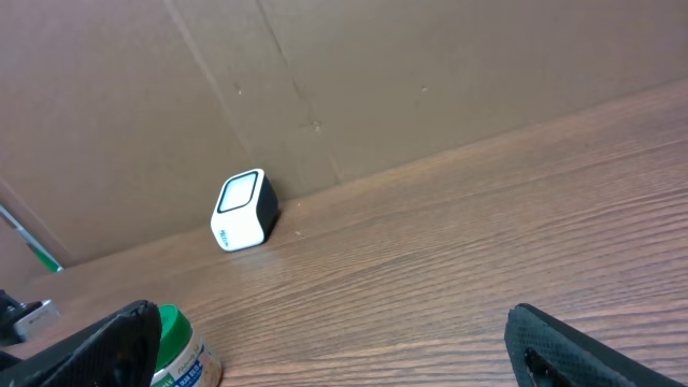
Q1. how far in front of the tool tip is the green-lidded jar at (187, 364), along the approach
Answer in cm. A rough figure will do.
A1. 15 cm

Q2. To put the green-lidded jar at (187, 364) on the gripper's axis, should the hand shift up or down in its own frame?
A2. Down

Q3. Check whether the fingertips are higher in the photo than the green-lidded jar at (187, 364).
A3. Yes

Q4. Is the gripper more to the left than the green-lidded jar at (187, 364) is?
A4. No

